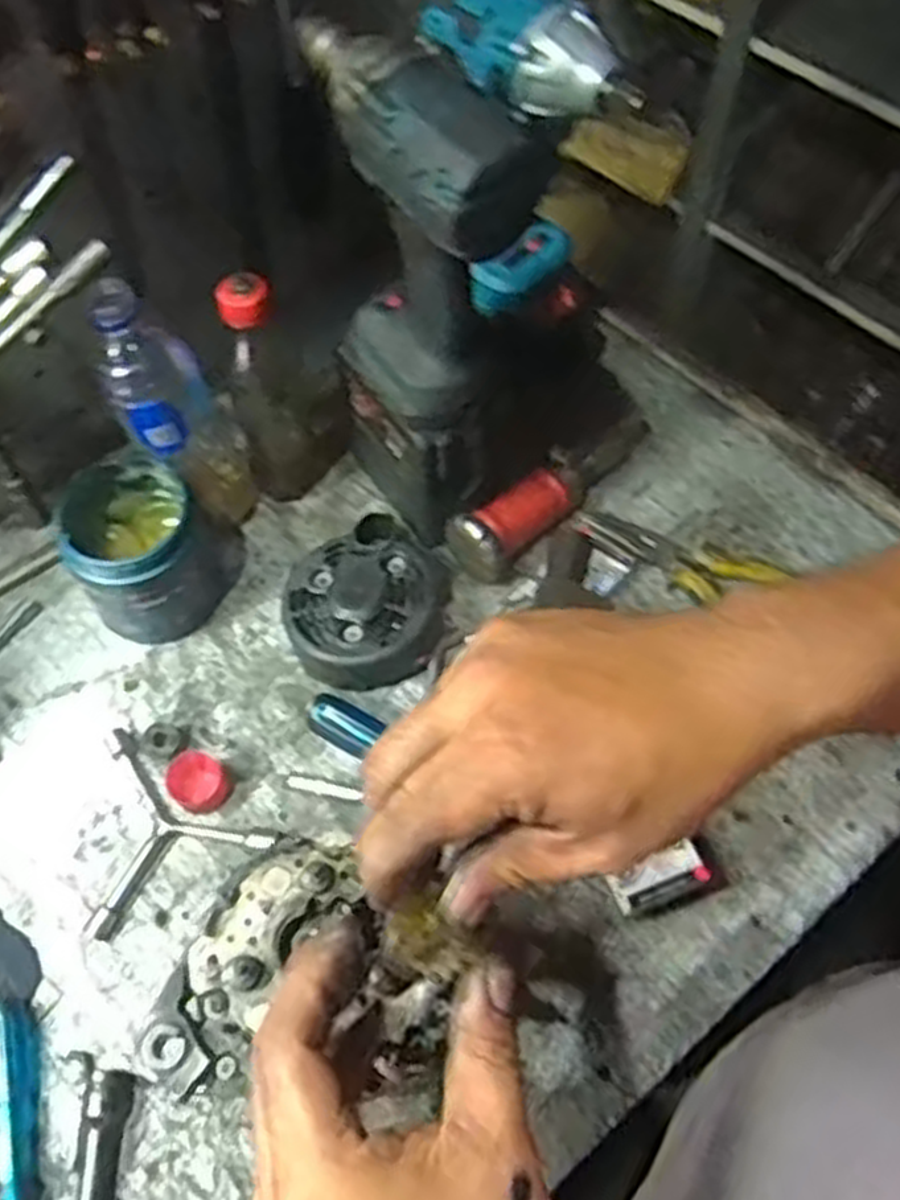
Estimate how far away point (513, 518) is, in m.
0.70
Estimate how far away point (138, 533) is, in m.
0.66
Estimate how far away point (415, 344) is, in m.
0.58
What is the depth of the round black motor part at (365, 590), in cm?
70.4
